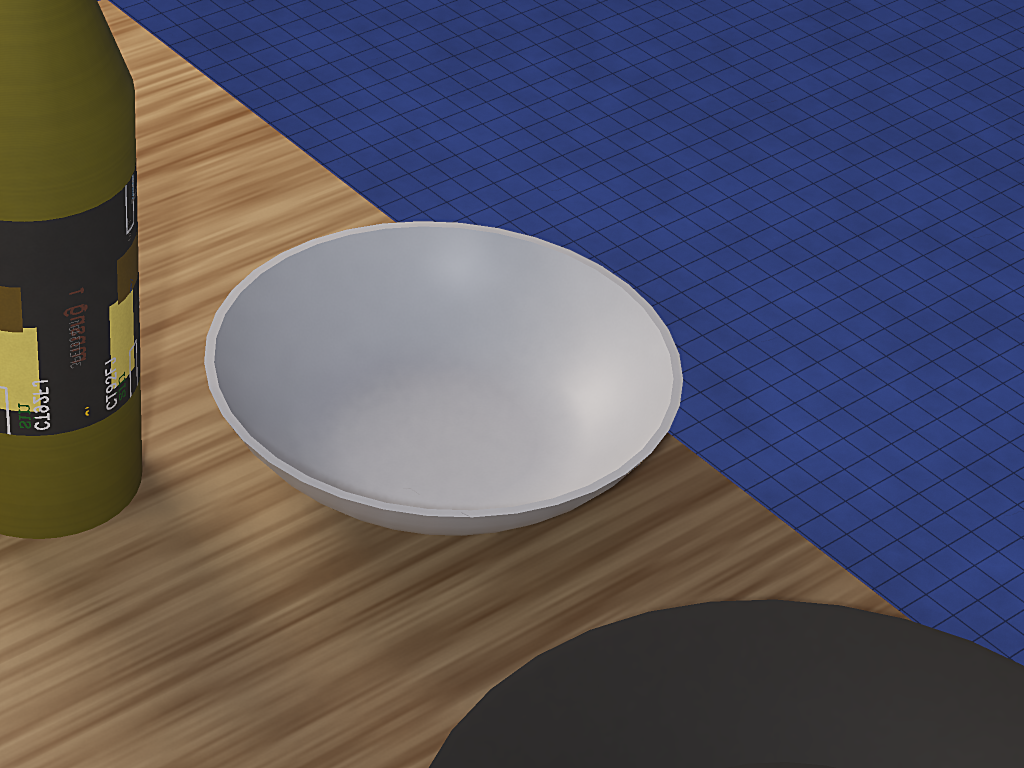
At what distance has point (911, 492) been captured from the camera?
2.032 m

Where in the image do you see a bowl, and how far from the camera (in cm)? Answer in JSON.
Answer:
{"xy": [443, 375], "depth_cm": 80.6}

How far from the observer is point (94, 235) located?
677 mm

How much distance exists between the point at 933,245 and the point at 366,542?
5.389 ft

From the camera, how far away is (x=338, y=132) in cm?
239.1

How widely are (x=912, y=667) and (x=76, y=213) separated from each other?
265 mm

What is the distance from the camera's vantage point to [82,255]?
67.8 cm

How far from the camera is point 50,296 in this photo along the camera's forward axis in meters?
0.681

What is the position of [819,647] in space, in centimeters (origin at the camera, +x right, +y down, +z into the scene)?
(8.7, 7.5, 70.0)

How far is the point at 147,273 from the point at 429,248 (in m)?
0.101

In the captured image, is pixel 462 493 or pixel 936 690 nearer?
pixel 936 690

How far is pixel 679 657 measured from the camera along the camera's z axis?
69.3 centimetres

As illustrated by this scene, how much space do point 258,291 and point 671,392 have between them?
5.39 inches

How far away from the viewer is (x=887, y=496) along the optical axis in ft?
6.647

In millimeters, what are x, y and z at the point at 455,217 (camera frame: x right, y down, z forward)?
(-52, -155, 2293)

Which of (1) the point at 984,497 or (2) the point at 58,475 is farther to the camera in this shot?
(1) the point at 984,497

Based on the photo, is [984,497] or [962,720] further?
[984,497]

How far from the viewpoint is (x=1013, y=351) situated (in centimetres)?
219.7
